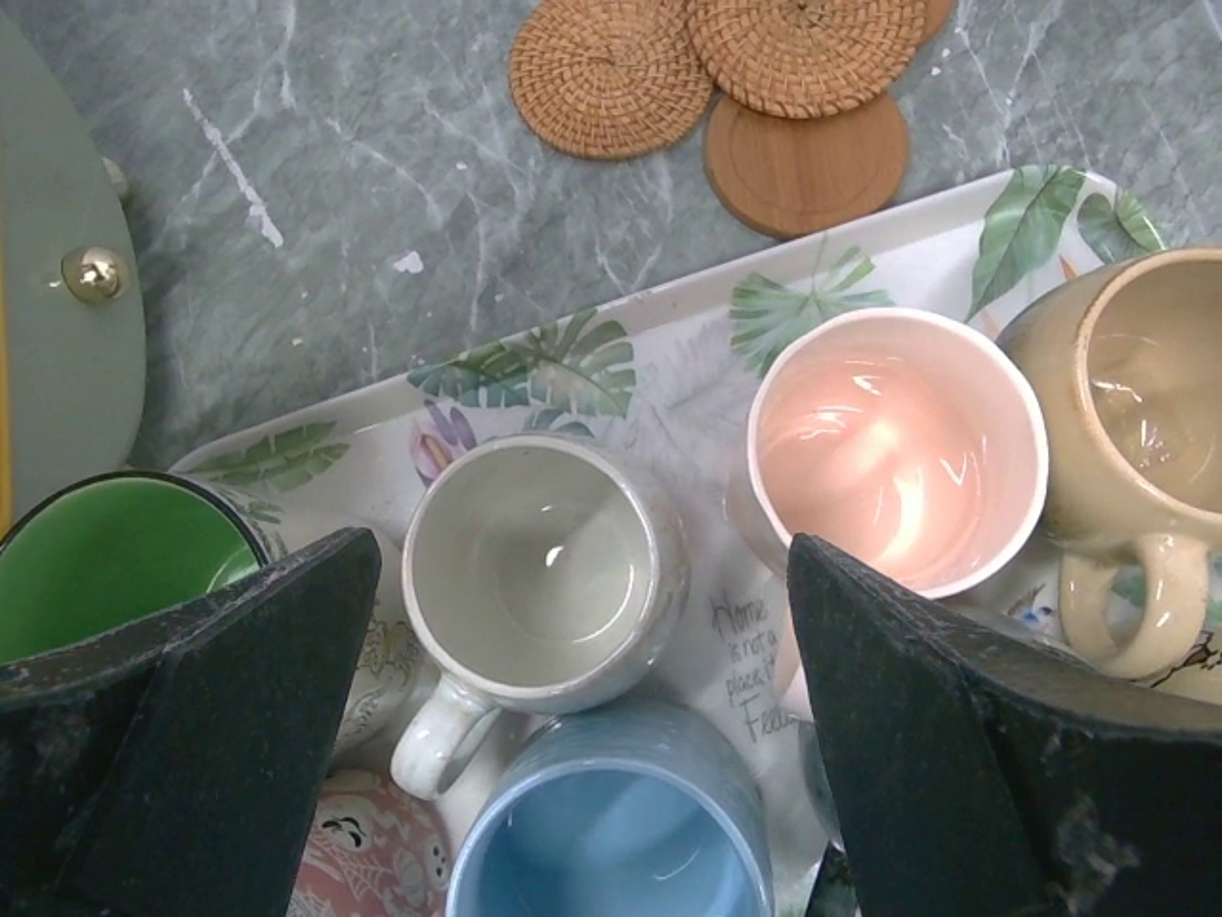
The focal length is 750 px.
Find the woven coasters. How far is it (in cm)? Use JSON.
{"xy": [611, 77], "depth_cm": 35.0}
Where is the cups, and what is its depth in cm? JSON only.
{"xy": [898, 449], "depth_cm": 28.8}
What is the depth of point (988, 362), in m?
0.22
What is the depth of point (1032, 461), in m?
0.22
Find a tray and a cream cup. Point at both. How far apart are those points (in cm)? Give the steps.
Tray: pixel (573, 363), depth: about 32.3 cm
Cream cup: pixel (543, 574), depth: about 30.1 cm
Difference across the image: about 8.8 cm
Depth difference = 32.3 - 30.1 = 2.2 cm
Total distance = sqrt(difference across the image^2 + depth difference^2) = sqrt(8.8^2 + 2.2^2) = 9.1 cm
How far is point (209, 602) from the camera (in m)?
0.10
